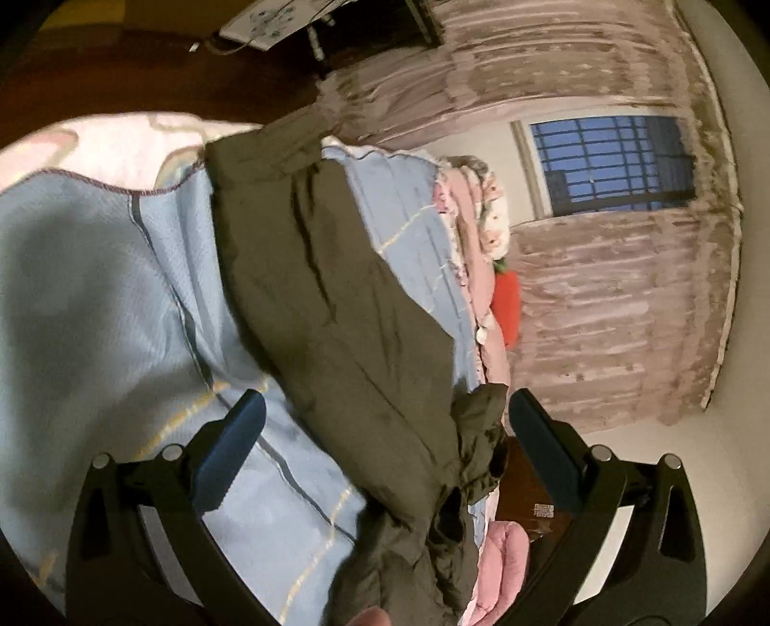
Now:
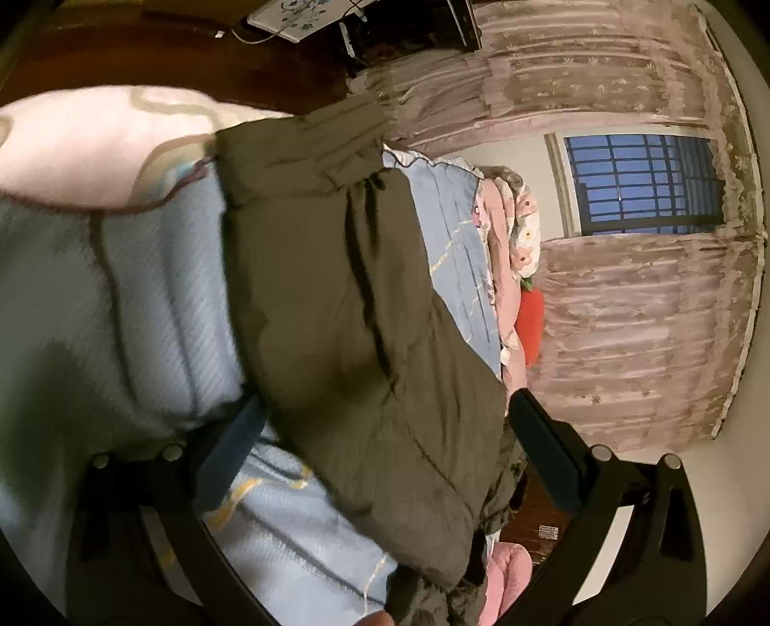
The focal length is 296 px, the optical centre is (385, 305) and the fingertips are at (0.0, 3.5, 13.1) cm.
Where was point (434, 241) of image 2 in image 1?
[387, 220]
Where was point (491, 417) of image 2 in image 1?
[439, 364]
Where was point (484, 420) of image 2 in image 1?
[431, 362]
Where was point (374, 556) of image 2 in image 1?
[335, 479]
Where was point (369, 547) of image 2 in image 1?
[326, 461]
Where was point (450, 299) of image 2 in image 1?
[404, 269]
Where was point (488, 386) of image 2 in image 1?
[436, 337]
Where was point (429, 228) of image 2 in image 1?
[382, 209]
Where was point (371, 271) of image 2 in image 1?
[310, 230]
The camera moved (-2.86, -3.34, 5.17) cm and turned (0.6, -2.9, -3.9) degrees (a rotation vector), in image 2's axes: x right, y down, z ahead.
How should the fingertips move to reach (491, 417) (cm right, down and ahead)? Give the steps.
In image 1: (439, 364)
Lens distortion: too large to triangulate
Depth ≈ 23.9 cm
Right of the camera ≈ 9.4 cm
Down from the camera ≈ 10.0 cm
Offset = (right, down, depth) - fingertips = (9.4, 10.0, 23.9) - (0.0, 3.5, 13.1) = (9.4, 6.5, 10.8) cm
Is that point where the fingertips would close? no
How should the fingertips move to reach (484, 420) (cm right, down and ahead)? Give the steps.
In image 1: (431, 362)
Lens distortion: too large to triangulate
Depth ≈ 22.8 cm
Right of the camera ≈ 8.4 cm
Down from the camera ≈ 9.7 cm
Offset = (right, down, depth) - fingertips = (8.4, 9.7, 22.8) - (0.0, 3.5, 13.1) = (8.4, 6.2, 9.7) cm
Is that point where the fingertips would close? no
